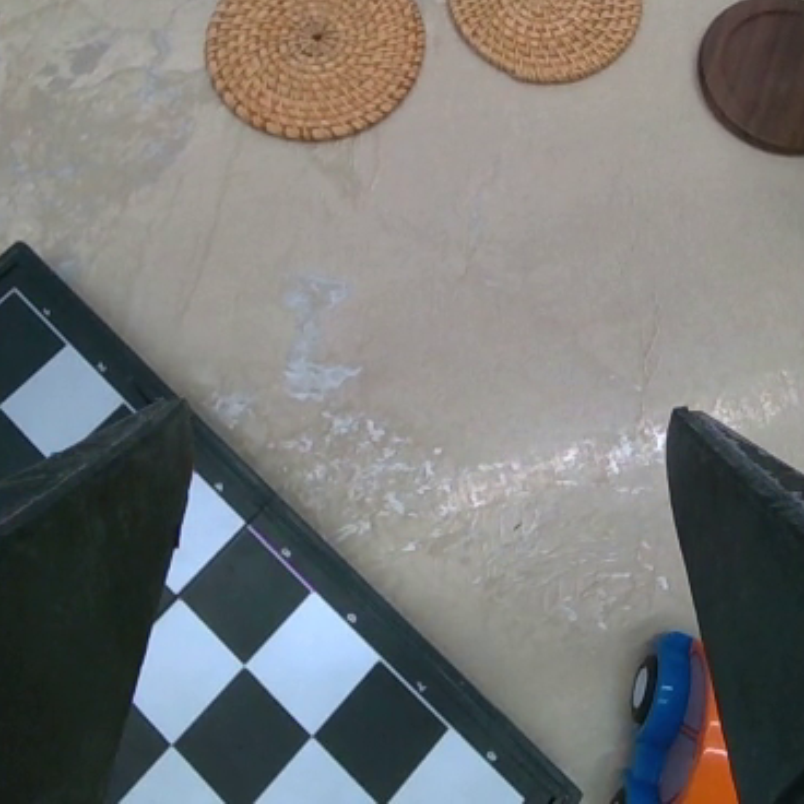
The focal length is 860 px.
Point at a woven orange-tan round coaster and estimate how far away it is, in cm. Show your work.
Position in the image: (317, 40)
Opposite edges: (206, 48), (422, 48)
Size in pixels = 422 - 206 = 216 px
Actual size ≈ 10.6 cm
Depth = focal length × actual size / size in pixels = 860 × 10.6 / 216 = 42.2 cm
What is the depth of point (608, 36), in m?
0.427
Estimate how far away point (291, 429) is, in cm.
36.3
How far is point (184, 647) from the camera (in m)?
0.314
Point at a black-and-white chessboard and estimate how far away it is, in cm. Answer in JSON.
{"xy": [289, 689], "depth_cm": 31.1}
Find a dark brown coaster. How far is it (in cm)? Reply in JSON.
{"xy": [778, 55], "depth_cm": 42.6}
